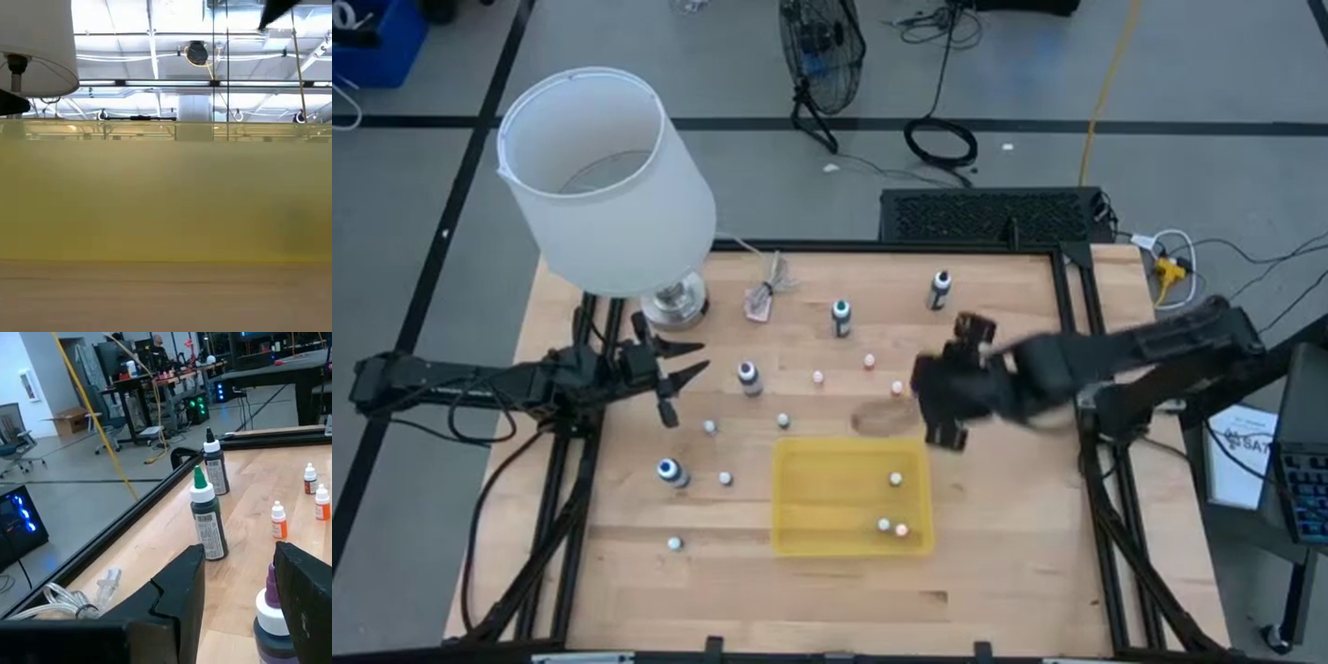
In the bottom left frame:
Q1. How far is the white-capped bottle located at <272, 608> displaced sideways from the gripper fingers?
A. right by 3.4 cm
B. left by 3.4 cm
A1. A. right by 3.4 cm

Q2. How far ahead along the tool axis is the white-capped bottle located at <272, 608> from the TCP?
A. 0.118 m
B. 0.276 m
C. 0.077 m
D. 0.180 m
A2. C. 0.077 m

